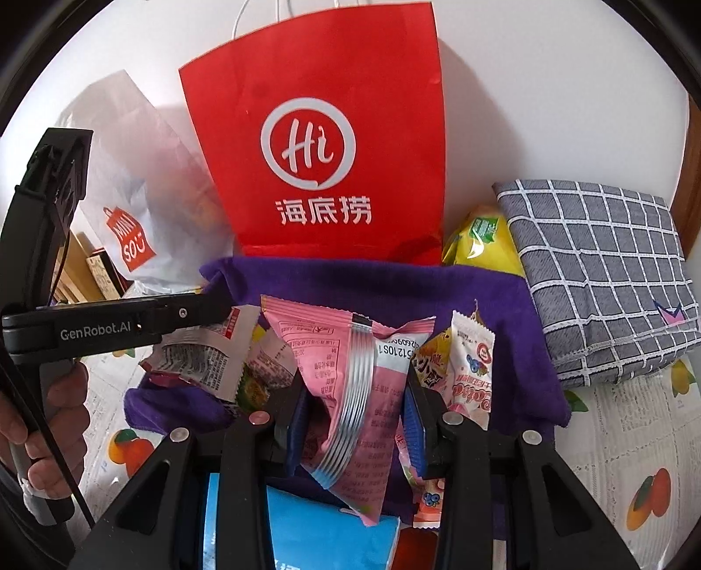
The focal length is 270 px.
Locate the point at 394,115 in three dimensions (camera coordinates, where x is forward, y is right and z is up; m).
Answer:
(0.166, 0.028, 0.136)

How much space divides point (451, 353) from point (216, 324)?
0.15 metres

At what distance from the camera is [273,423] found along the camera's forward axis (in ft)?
0.24

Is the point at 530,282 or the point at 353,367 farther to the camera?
the point at 530,282

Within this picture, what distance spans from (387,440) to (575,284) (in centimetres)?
22.9

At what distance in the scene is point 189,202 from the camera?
0.841ft

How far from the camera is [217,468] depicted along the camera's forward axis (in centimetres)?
6.1

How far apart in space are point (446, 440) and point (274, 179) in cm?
24.0

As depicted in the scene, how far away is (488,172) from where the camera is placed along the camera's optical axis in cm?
27.7

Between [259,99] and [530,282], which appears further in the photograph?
[530,282]

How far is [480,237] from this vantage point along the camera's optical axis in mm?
251

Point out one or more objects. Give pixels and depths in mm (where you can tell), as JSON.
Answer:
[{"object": "yellow packet", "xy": [482, 237], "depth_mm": 251}, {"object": "blue box", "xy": [324, 531]}, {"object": "larger pink packet", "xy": [351, 395], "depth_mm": 87}, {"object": "fruit-print cloth", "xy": [635, 421]}, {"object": "white plastic bag", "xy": [131, 197]}, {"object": "folded grey checked cloth", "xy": [605, 281]}]

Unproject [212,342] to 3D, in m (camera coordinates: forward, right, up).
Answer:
(0.149, -0.090, -0.028)

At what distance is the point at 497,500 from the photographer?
4.21 inches

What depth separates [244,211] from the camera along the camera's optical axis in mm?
257

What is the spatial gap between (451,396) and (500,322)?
0.380 ft

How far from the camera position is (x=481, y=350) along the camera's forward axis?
5.80 inches

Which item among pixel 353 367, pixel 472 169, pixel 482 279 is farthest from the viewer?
pixel 472 169
